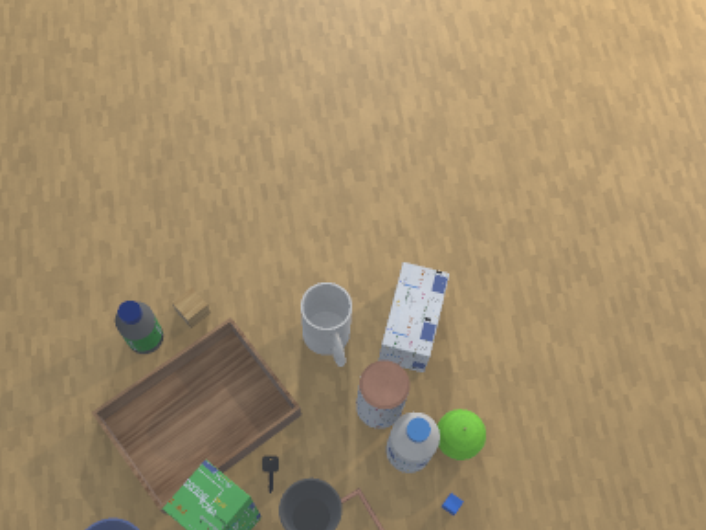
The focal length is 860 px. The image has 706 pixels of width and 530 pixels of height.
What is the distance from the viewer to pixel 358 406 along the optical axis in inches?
45.97

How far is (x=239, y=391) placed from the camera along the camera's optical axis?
1.212 meters

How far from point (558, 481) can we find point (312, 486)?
34.8 cm

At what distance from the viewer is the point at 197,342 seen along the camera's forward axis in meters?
1.195

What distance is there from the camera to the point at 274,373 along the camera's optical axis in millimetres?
1180

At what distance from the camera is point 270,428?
1149 millimetres

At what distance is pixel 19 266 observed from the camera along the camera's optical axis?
4.203 feet

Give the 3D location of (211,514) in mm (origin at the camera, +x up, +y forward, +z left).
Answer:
(-283, 958, 160)

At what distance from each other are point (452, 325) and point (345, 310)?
16.7cm

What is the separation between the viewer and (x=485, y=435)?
1.153 metres

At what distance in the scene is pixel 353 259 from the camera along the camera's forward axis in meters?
1.303

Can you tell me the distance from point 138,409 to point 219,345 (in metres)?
0.144

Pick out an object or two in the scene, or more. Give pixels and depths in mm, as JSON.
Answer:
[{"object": "box", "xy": [213, 510], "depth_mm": 960}]

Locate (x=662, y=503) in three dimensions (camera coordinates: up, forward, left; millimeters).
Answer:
(-335, 1169, -435)
